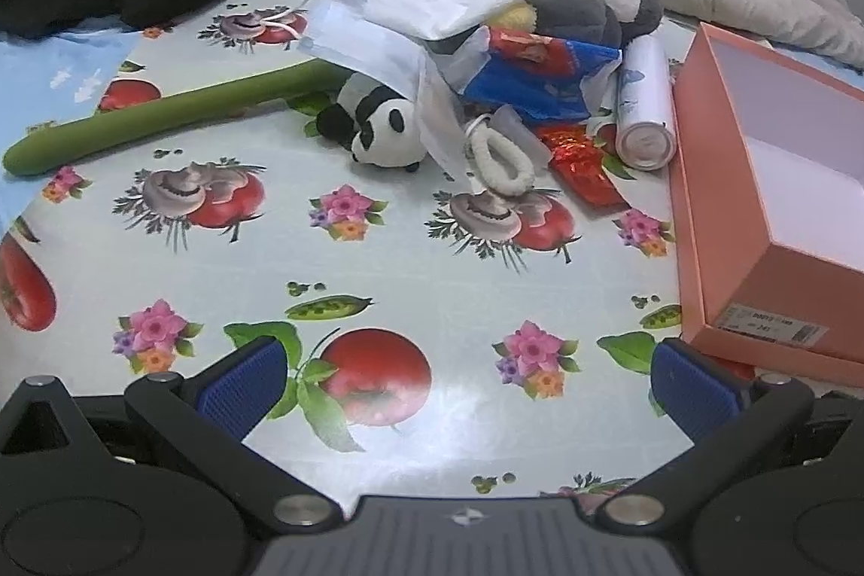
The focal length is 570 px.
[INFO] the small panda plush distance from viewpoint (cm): 44
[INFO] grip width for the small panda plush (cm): 6
